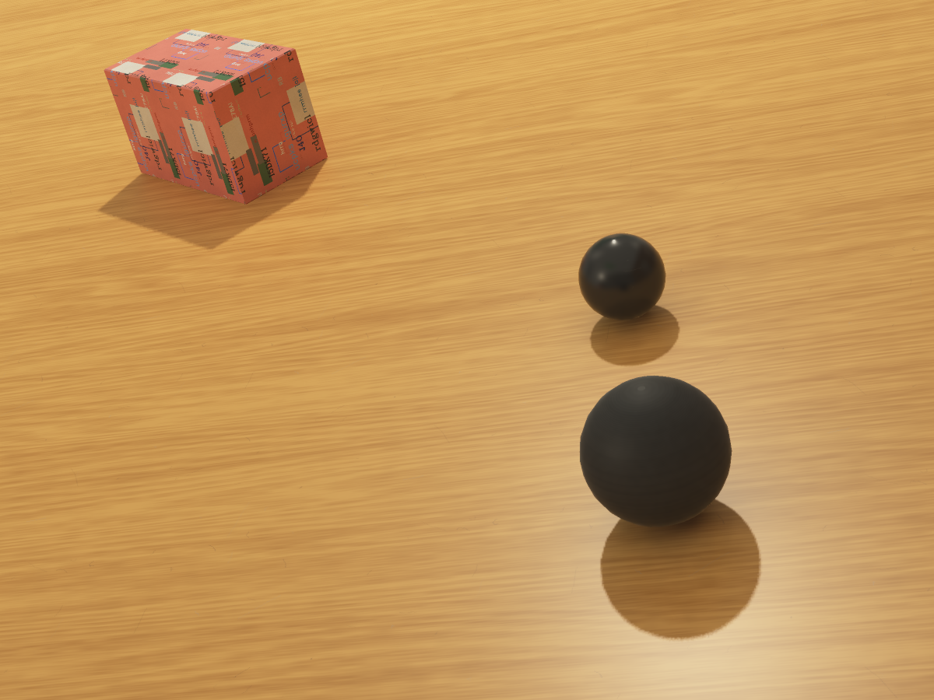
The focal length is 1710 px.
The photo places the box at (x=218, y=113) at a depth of 97.6 cm.
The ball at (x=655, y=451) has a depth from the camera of 61.3 cm.
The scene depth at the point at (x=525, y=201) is 91.9 cm.
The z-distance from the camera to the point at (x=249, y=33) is 128.0 cm.
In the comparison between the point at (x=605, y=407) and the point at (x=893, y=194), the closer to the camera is the point at (x=605, y=407).
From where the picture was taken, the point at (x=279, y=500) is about 72.5 cm away.
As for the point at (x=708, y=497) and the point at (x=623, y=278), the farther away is the point at (x=623, y=278).
